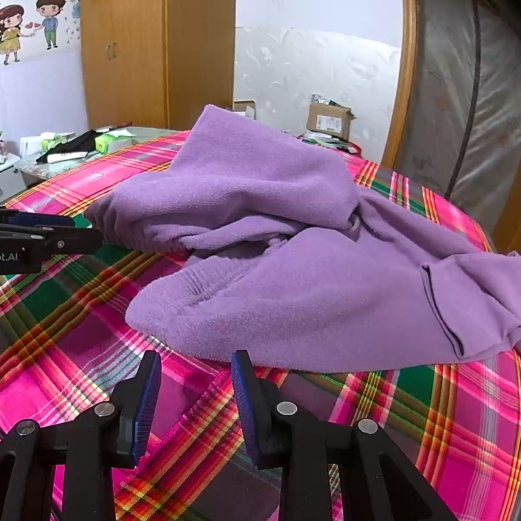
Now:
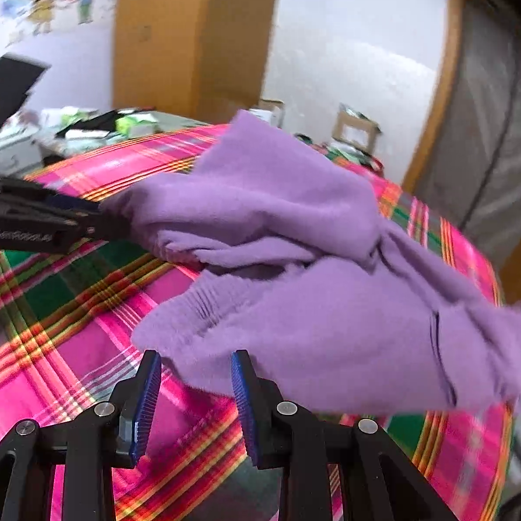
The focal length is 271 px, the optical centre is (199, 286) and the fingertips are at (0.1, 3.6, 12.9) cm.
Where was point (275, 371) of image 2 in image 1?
[269, 333]
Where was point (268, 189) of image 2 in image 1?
[242, 171]
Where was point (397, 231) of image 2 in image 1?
[375, 197]
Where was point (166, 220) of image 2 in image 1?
[149, 215]
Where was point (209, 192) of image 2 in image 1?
[185, 182]
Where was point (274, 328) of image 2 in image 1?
[263, 294]
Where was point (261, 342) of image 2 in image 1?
[251, 307]
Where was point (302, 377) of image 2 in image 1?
[297, 337]
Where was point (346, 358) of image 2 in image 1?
[340, 317]
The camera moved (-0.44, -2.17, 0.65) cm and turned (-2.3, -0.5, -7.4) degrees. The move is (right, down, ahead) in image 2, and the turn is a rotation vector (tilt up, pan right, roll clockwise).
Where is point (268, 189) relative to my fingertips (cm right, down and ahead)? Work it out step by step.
In image 1: (242, 171)
Lens distortion: too large to triangulate
Depth ≈ 20.2 cm
Right of the camera ≈ 5.5 cm
Down from the camera ≈ -7.8 cm
Offset = (right, down, depth) − fingertips = (5.5, -7.8, 20.2) − (0.1, 3.6, 12.9) = (5.4, -11.4, 7.3) cm
Is that point where the fingertips would close? no
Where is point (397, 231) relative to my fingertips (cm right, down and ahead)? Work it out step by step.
In image 1: (375, 197)
Lens distortion: too large to triangulate
Depth ≈ 21.3 cm
Right of the camera ≈ 19.9 cm
Down from the camera ≈ -5.5 cm
Offset = (right, down, depth) − fingertips = (19.9, -5.5, 21.3) − (0.1, 3.6, 12.9) = (19.8, -9.1, 8.4) cm
Is that point where the fingertips would close? no
